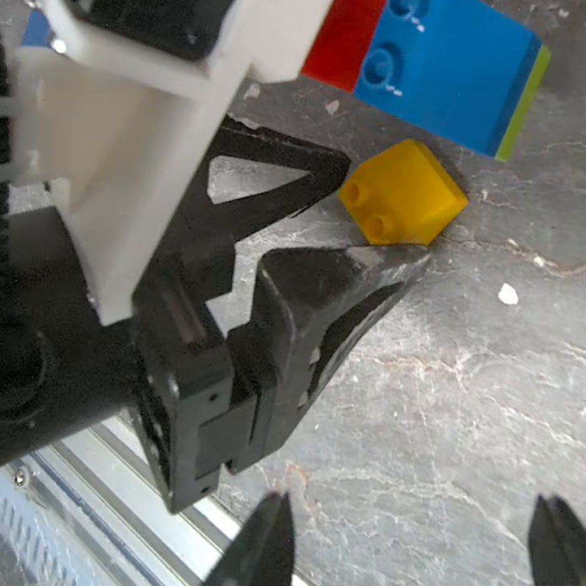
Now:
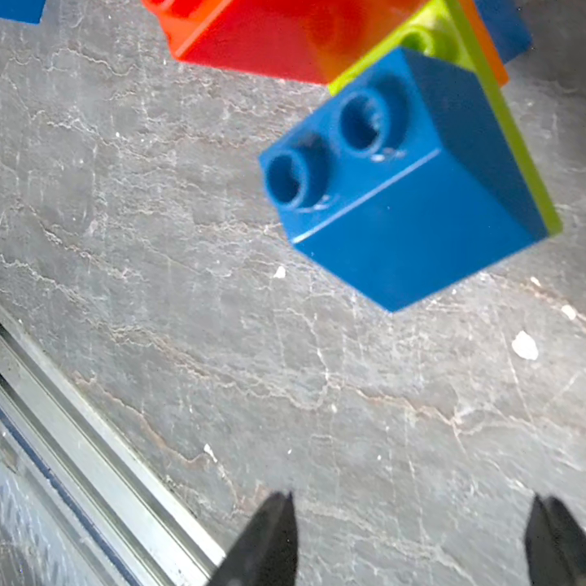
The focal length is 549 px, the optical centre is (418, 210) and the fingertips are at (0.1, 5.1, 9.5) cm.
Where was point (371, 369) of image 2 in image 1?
[386, 338]
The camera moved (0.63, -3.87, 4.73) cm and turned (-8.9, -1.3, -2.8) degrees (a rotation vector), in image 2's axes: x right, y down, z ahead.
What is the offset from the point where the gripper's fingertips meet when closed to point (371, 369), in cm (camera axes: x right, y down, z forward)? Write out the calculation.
Same point in image 1: (386, 338)
Lens distortion: small
Without the rotation = (386, 338) rotated by (8.9, 1.3, 2.8) degrees = (395, 249)
Parallax in y = 249 − 369 = -120 px
Pixels from centre = 249 − 210 = 39 px
Depth = (focal length × move down − pixels from centre × move ahead) / parallax = (549 × (-3.87) − 39 × 4.73) / (-120) = (-2124.63 − 184.47) / (-120) = -2309.1 / (-120) = 19.2 cm
Right of the camera ≈ -1.7 cm
Down from the camera ≈ 5.2 cm
From the fingertips = (right, down, depth) − fingertips = (-1.7, 5.2, 19.2) − (0.1, 5.1, 9.5) = (-1.8, 0.1, 9.7) cm
Between the fingers? no
